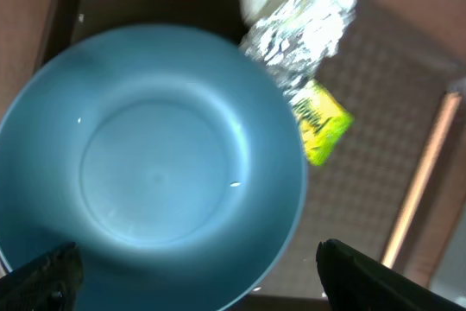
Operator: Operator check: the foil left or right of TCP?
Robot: right
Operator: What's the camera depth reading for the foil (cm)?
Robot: 19.3 centimeters
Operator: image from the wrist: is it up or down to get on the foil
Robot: up
